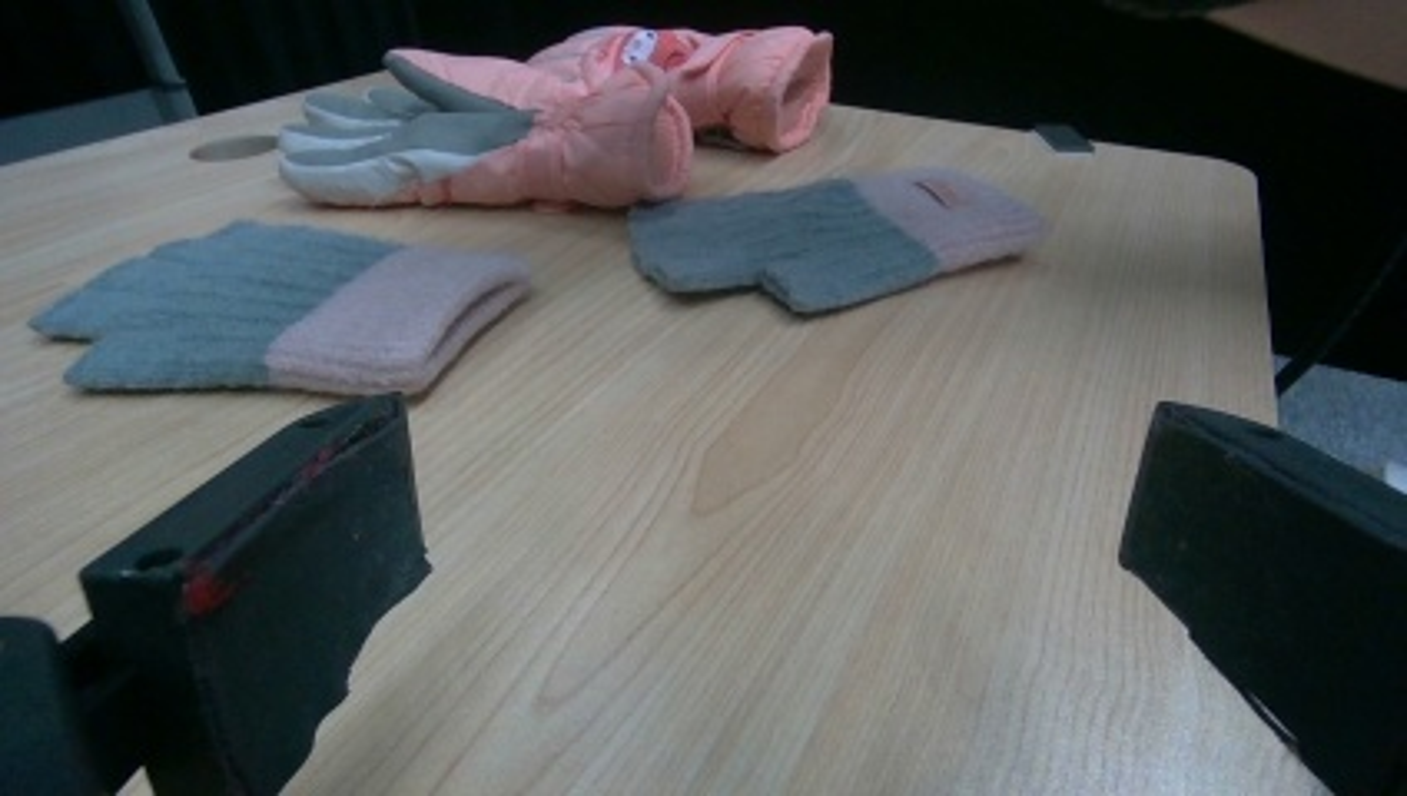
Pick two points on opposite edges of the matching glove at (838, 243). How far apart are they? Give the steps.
True size ≈ 15.8 cm
Edges: (645, 271), (1033, 215)
Size in pixels = √((1033 − 645)² + (271 − 215)²) = 392 px
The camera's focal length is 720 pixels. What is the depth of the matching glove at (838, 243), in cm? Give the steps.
Distance = focal length × true size ÷ size in pixels = 720 × 15.8 ÷ 392 = 29.0 cm
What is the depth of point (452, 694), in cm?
14.1
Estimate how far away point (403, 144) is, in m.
0.330
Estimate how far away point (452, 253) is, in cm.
26.6
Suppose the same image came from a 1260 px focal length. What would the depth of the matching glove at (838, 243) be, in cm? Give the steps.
Distance = focal length × true size ÷ size in pixels = 1260 × 15.8 ÷ 392 = 50.8 cm
